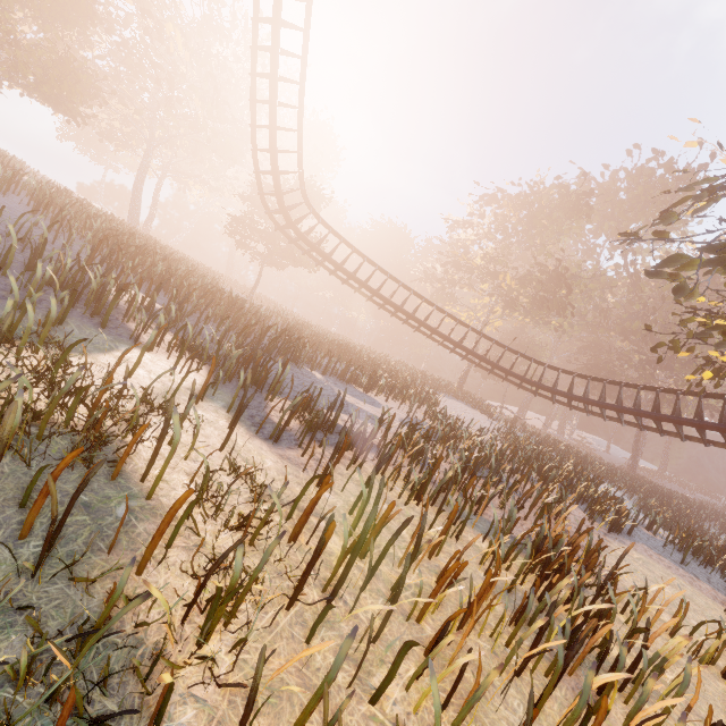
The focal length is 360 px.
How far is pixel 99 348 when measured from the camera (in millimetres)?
6777

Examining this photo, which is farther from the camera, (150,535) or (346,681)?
(150,535)

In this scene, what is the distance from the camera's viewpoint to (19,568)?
2.85 metres

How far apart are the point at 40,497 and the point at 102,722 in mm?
1679

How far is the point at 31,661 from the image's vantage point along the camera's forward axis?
2273 millimetres

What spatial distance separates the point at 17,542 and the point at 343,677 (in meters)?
3.05

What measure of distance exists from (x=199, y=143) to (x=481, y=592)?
41050 millimetres

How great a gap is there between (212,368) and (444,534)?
490 cm

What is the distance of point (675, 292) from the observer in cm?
935

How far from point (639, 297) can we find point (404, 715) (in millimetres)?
52764

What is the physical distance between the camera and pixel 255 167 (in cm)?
1722

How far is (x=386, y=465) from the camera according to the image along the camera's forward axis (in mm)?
8141

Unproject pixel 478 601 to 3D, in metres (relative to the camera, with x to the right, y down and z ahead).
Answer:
(1.43, 2.97, 4.51)

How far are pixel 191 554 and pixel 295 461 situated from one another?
3067 millimetres

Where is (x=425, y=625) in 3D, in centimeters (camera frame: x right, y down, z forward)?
(78, 323, 447)

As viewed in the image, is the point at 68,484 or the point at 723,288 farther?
the point at 723,288

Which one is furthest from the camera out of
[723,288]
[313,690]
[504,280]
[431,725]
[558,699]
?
[723,288]

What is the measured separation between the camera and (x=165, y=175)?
4062cm

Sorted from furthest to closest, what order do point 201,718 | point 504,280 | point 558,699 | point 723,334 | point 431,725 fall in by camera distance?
point 504,280
point 723,334
point 558,699
point 431,725
point 201,718

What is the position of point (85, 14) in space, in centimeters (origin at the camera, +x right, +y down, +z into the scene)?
(-1656, -2083, 2167)

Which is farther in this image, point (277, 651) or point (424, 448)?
point (424, 448)

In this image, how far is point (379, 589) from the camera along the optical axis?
468cm

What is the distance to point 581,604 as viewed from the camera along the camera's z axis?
5.63 m
